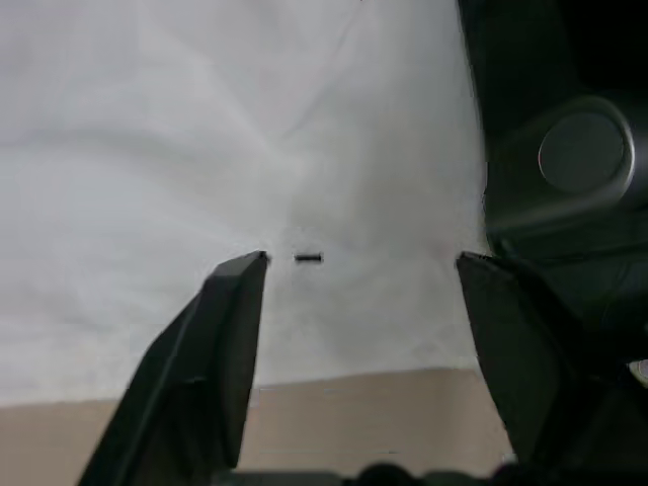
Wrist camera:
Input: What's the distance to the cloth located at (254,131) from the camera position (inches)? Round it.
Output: Close to 7in.
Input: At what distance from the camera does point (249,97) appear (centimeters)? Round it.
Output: Somewhere near 18cm.
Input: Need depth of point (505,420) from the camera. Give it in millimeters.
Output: Maybe 77mm.
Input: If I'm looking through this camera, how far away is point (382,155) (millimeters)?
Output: That's 170mm.
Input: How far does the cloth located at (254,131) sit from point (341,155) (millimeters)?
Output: About 41mm, straight-line.
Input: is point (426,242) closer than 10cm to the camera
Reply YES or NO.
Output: NO
